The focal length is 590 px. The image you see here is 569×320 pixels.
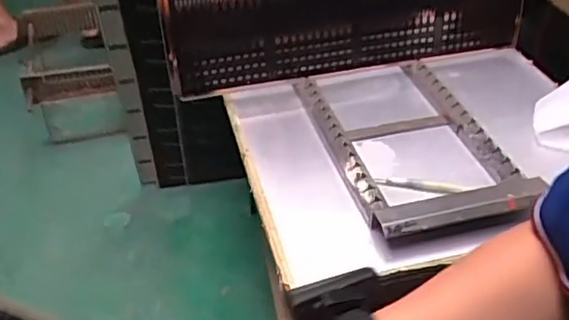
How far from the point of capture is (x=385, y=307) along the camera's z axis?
0.416m

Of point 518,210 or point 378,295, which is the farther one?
point 518,210

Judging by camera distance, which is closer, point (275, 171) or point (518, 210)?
point (518, 210)

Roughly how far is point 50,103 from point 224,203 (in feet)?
1.687

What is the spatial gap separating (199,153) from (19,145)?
469mm

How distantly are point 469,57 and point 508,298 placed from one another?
1.887ft

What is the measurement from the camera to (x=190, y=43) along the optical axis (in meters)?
0.911

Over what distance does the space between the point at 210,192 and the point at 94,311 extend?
40.1 cm

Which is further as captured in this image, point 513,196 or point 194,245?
point 194,245

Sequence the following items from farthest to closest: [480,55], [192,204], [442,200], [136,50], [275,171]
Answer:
1. [192,204]
2. [136,50]
3. [480,55]
4. [275,171]
5. [442,200]

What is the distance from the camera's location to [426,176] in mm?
695

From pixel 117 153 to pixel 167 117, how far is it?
34.3cm

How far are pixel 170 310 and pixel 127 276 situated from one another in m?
0.116

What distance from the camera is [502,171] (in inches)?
27.13

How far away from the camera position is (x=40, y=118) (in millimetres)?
1515

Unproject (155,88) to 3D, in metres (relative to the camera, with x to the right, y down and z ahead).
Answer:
(-0.260, -0.144, 1.186)

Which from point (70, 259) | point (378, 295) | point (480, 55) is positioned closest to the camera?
point (378, 295)

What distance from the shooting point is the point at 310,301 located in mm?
422

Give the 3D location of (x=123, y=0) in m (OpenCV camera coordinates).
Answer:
(-0.263, -0.261, 0.965)

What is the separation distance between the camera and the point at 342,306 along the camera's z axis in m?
0.412

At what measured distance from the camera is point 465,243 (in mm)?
628

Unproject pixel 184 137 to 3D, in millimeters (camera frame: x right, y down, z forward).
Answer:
(-228, -50, 1337)

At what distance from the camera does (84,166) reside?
145.5 cm
